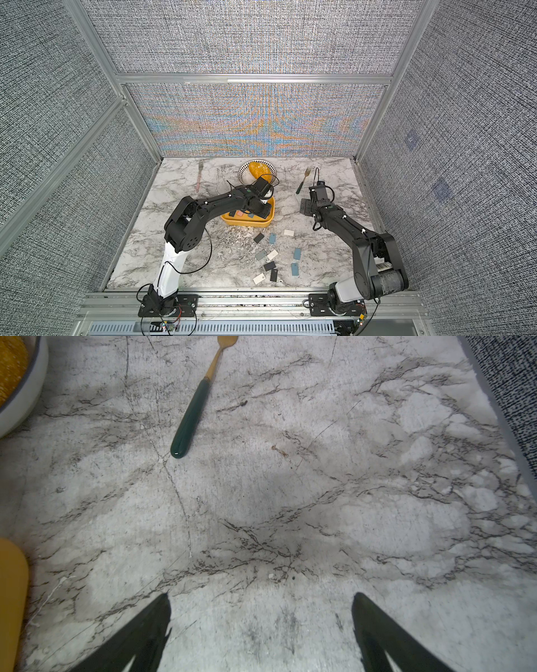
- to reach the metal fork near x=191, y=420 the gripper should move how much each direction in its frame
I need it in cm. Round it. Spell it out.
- Seven centimetres to the left, seven centimetres up, fourteen centimetres forward
